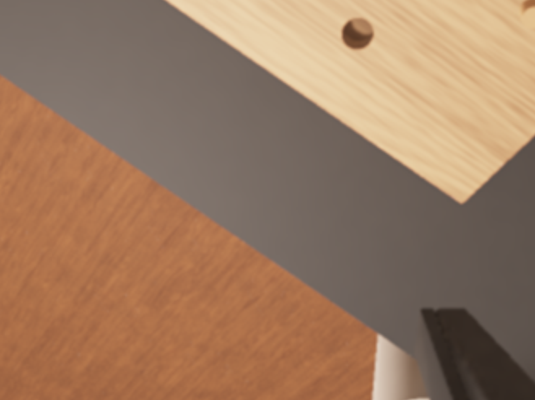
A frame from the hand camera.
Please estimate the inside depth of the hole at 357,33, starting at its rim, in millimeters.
10 millimetres
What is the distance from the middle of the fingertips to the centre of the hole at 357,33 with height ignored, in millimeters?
28 millimetres
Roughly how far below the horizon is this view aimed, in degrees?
56 degrees
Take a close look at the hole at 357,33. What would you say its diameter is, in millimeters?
13 millimetres
